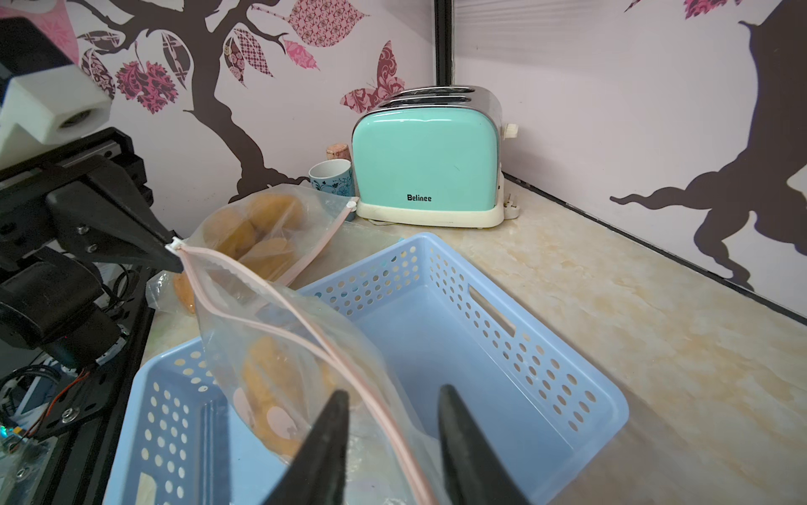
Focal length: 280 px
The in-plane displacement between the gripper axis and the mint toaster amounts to two inches to the right and one inch up.
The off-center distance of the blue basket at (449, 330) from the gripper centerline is three inches to the right.
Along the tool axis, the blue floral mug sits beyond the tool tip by seventeen inches.
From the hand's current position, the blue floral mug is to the left.
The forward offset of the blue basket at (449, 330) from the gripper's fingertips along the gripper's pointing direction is eight inches.
